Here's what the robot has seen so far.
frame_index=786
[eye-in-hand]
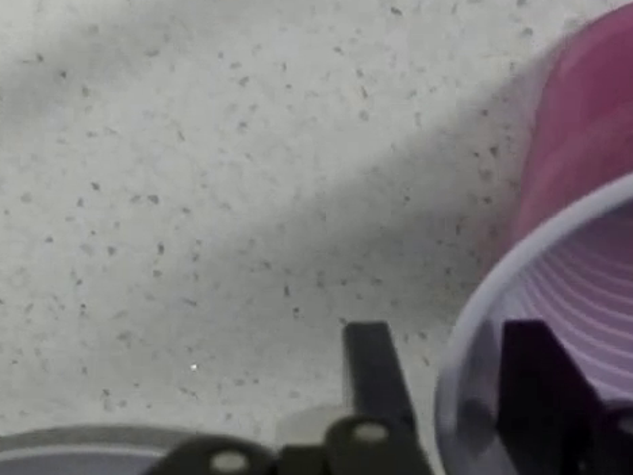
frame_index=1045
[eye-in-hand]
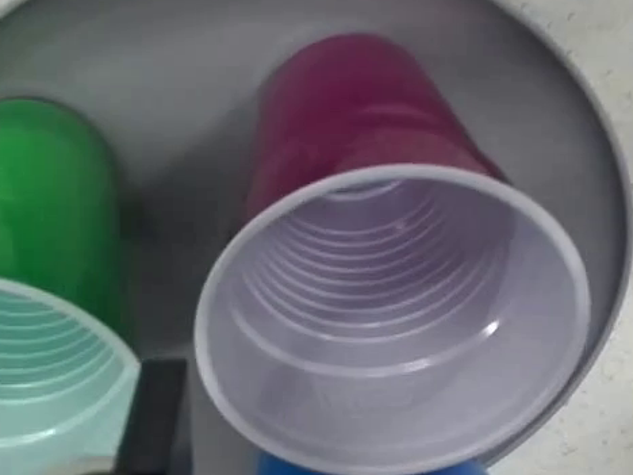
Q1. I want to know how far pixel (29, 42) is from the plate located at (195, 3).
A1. approx 2.1 in

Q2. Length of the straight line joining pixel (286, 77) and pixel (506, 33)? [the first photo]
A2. Best guess: 2.1 in.

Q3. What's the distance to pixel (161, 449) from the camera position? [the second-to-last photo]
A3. Approximately 11.0 in.

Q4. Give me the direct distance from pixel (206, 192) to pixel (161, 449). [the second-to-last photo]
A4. Best guess: 3.0 in.

